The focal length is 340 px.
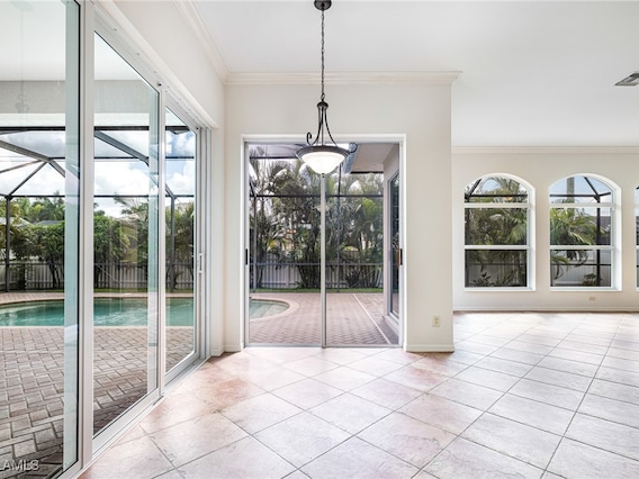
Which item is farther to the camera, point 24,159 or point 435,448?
point 435,448

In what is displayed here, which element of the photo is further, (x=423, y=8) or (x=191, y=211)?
(x=191, y=211)

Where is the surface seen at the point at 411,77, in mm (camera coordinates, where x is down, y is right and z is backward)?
(-1785, 1006, -3743)

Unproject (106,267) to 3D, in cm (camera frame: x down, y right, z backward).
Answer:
(17, -132, -213)

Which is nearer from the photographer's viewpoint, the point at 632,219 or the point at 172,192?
the point at 172,192

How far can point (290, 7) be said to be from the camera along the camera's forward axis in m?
2.70

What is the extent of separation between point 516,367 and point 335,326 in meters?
2.12

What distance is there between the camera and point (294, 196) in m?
4.19

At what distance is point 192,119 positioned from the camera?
136 inches

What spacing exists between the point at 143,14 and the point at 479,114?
434 cm

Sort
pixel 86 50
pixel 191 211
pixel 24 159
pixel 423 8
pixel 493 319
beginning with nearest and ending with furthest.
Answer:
pixel 24 159 < pixel 86 50 < pixel 423 8 < pixel 191 211 < pixel 493 319

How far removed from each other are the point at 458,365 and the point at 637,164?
20.3 ft

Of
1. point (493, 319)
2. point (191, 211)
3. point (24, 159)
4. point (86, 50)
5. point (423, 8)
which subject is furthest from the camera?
point (493, 319)

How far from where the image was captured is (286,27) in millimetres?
2957

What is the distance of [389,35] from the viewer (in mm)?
3066

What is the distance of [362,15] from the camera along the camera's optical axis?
2796mm

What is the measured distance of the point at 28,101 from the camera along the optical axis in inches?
61.6

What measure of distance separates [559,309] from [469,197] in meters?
2.67

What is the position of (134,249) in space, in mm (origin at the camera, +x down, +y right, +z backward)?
(68, -1323, -2450)

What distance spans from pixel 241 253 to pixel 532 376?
125 inches

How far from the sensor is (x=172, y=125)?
10.1 ft

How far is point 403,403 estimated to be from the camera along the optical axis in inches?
102

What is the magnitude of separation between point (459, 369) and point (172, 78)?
11.9 feet
